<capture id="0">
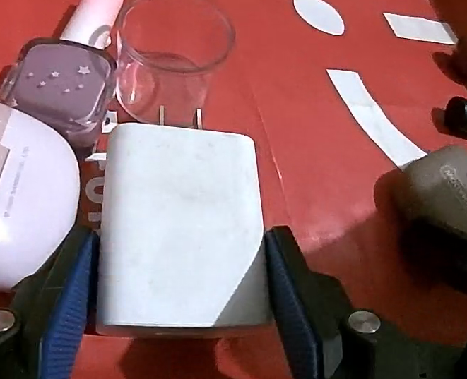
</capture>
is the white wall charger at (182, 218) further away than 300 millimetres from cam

no

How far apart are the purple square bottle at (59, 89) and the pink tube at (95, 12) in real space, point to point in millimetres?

about 43 millimetres

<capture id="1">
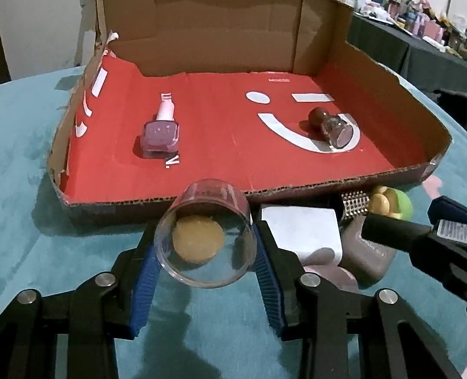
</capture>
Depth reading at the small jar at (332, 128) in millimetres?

about 266 millimetres

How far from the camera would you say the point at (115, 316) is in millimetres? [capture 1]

about 67 millimetres

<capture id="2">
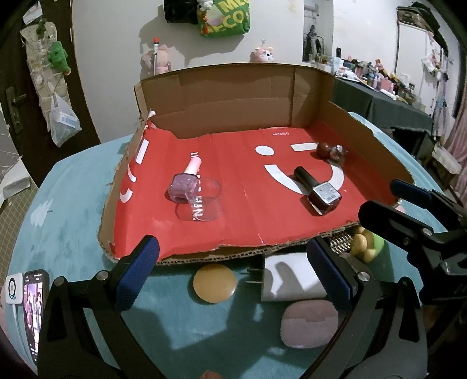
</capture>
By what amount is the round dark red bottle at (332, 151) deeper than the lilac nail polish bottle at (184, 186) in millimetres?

about 52 millimetres

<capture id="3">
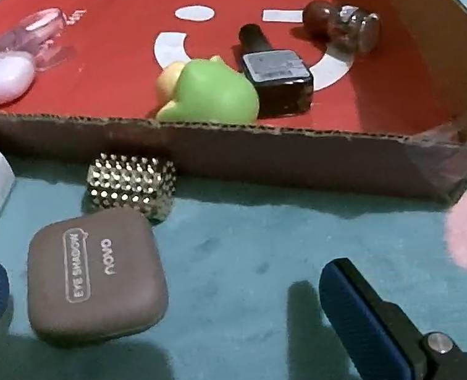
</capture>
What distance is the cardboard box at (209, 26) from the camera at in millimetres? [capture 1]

about 319 millimetres

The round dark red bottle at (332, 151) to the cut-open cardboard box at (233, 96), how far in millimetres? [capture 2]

about 198 millimetres

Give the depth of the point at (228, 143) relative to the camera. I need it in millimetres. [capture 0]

about 126 millimetres

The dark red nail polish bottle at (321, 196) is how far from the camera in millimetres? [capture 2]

about 197 millimetres

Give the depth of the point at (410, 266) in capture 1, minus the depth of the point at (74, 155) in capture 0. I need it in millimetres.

71 millimetres

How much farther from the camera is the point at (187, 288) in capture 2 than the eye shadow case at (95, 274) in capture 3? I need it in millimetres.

33 millimetres

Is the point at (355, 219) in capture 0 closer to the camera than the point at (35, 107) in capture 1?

yes

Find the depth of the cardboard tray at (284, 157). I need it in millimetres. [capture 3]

about 136 millimetres

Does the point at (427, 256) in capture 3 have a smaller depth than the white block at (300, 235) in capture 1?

yes

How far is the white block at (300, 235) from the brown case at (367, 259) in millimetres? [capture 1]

about 57 millimetres

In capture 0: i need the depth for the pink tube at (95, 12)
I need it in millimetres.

about 148 millimetres

